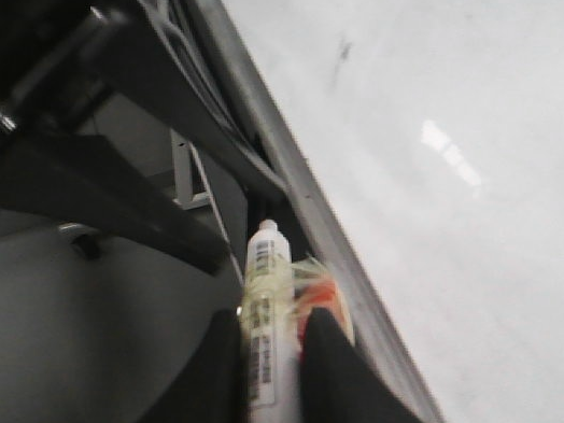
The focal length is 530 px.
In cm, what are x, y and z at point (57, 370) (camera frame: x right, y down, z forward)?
(-49.7, 35.2, 117.6)

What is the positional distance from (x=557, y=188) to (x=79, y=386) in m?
1.153

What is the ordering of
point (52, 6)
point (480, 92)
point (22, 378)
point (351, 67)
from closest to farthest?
point (52, 6), point (480, 92), point (351, 67), point (22, 378)

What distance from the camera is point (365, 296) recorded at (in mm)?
272

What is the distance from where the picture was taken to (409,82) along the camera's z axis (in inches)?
11.20

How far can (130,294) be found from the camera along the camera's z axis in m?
1.302

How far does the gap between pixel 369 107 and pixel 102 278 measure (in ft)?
3.814

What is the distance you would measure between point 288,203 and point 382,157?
7.1cm

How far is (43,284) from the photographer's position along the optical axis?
1302 millimetres

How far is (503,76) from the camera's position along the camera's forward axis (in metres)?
0.252

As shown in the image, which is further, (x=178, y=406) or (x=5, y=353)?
(x=5, y=353)

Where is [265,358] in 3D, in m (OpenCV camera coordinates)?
(-0.003, 0.028, 0.099)

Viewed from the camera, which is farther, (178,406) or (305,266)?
(305,266)

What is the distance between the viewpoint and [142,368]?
3.905ft

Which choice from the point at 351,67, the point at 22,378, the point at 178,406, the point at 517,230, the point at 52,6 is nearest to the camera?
the point at 178,406

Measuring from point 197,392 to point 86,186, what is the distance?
9.1 cm

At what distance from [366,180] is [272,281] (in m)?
0.178

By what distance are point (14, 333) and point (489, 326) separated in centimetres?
123.9

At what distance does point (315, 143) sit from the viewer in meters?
0.319

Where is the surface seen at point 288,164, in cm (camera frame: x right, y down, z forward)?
(0.4, -3.0, 32.8)

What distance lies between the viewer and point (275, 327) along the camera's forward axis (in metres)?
0.105

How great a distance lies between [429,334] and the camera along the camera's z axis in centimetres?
24.7

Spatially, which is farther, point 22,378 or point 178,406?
point 22,378
